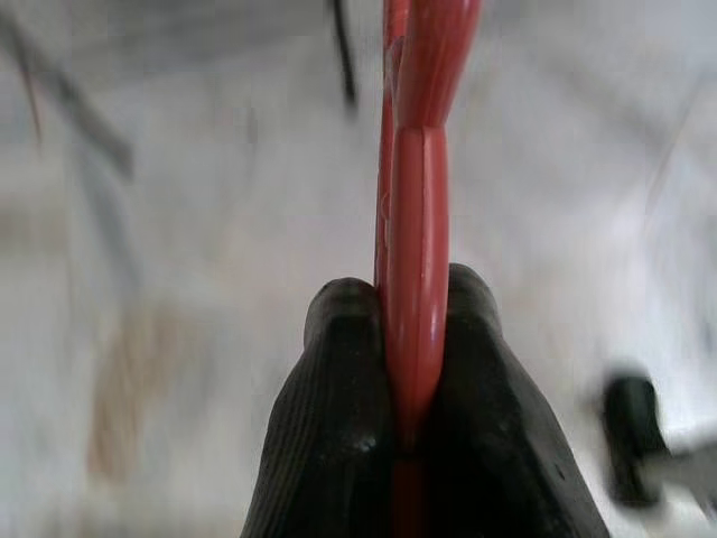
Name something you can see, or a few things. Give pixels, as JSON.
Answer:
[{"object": "red plastic hanger", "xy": [416, 179]}]

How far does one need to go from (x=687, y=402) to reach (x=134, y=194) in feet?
3.059

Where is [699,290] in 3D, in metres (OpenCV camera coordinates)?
(0.493, 0.032, 0.667)

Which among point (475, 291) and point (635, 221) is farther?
point (635, 221)

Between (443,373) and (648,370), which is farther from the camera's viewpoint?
(648,370)

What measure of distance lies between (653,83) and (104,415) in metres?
1.064

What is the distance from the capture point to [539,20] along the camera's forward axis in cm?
82.2

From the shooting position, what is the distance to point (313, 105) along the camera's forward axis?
2.667 ft

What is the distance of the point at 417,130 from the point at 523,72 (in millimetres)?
856

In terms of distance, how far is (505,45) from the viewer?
81.6 cm

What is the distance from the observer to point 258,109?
82.1 cm

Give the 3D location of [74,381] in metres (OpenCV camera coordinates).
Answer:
(-0.472, 0.183, 0.734)

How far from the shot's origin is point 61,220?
81.3 centimetres

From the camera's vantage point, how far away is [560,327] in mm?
673

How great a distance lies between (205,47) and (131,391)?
631 mm

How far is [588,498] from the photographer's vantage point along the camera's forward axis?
56mm

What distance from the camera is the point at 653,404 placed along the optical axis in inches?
24.51

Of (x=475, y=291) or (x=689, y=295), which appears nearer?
(x=475, y=291)
